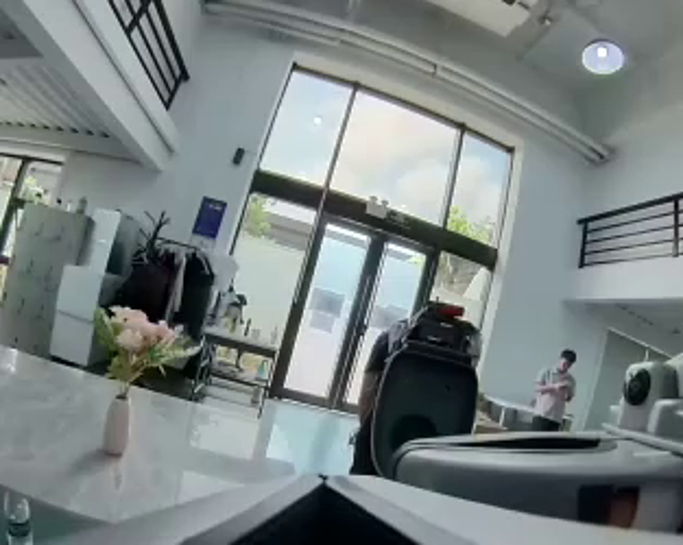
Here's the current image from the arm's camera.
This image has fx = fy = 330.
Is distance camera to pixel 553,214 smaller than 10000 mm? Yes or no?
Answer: yes
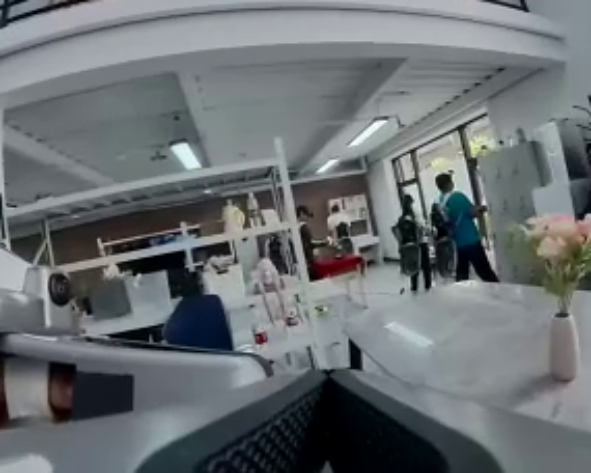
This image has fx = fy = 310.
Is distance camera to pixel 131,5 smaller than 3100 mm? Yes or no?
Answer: yes
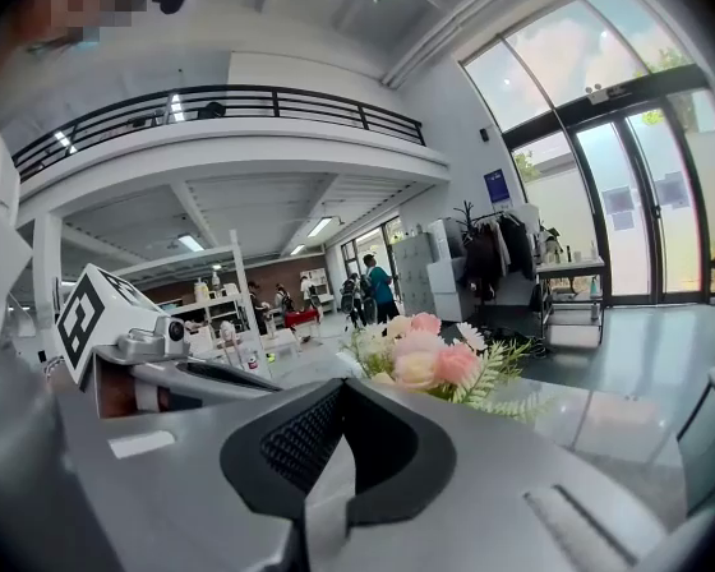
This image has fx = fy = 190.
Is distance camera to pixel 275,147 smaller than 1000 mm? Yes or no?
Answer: no
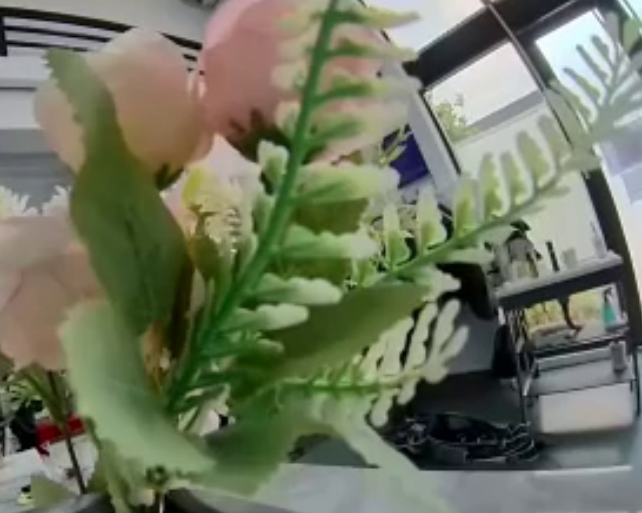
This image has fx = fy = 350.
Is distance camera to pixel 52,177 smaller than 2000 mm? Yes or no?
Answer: no
